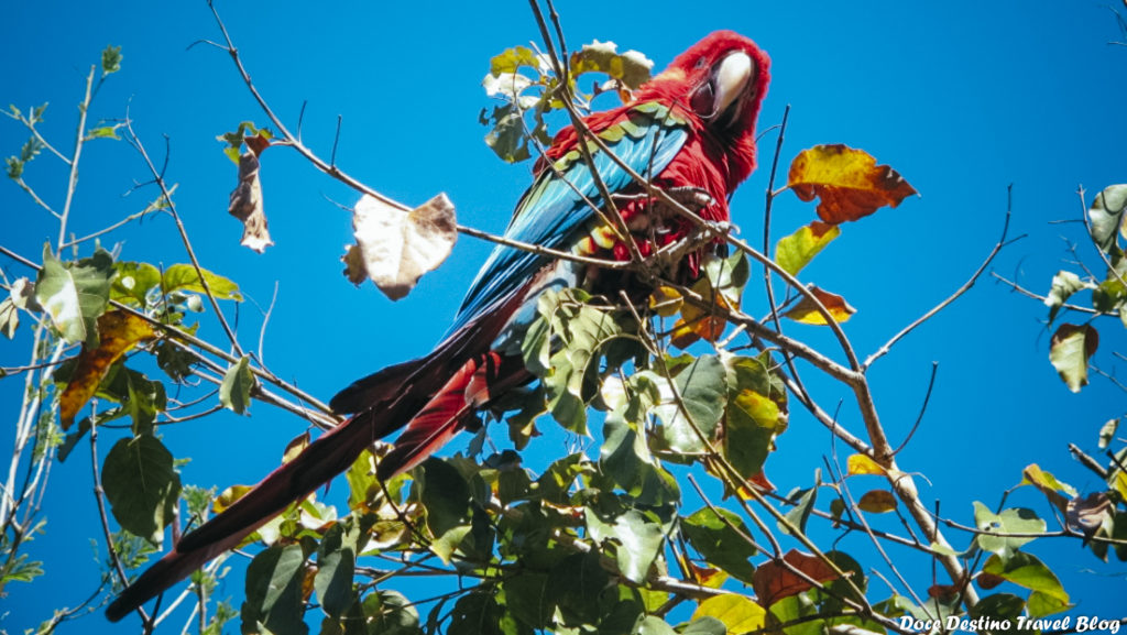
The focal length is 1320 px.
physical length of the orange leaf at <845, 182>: 12cm
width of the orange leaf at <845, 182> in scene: 7cm
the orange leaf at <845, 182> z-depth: 127cm
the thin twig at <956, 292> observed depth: 128cm
